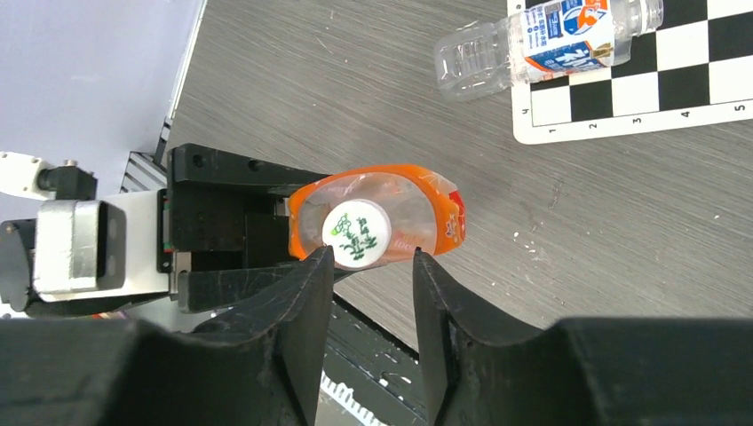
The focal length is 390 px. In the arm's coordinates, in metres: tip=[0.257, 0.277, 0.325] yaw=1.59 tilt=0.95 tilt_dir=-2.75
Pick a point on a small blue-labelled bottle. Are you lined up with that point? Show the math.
Small blue-labelled bottle: pixel (551, 40)
Spot straight below the gripper: (438, 241)
Gap right in the picture ~ 0.052 m
Gap up in the picture ~ 0.167 m
Picture right, in the arm's axes = (cos(yaw), sin(yaw)) = (cos(1.59), sin(1.59)) = (-0.019, 1.000)
Picture up, in the arm's axes = (-sin(yaw), cos(yaw)) = (-1.000, -0.019)
Move = gap right * picture right + gap up * picture up = 0.052 * (-0.019, 1.000) + 0.167 * (-1.000, -0.019) = (-0.168, 0.049) m
New position = tip + move = (0.257, 0.277) + (-0.168, 0.049) = (0.089, 0.326) m
Length of the move = sqrt((-0.168)**2 + 0.049**2) = 0.175 m
Lined up (within 0.02 m)? 0.175 >= 0.02, so no
